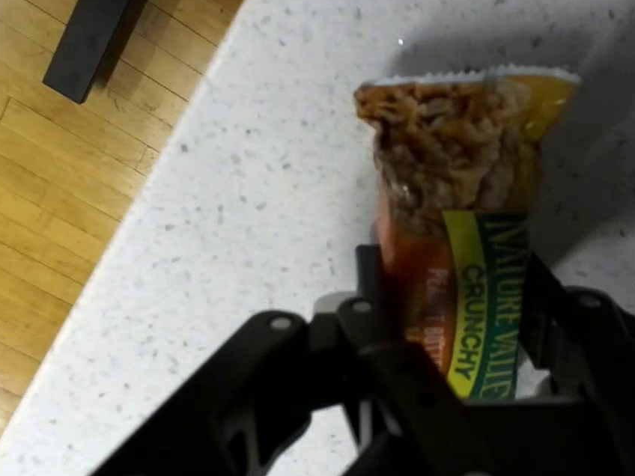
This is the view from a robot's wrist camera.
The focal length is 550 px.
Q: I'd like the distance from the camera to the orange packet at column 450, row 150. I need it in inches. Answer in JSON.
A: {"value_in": 5.0}
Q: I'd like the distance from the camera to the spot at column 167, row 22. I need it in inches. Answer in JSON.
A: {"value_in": 37.5}
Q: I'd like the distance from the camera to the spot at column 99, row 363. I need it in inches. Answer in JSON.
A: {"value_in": 7.7}
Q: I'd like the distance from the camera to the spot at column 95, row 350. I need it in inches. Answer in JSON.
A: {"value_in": 7.6}
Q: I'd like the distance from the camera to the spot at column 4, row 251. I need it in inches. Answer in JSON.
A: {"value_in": 44.8}
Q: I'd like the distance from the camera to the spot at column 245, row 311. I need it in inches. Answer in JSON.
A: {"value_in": 7.3}
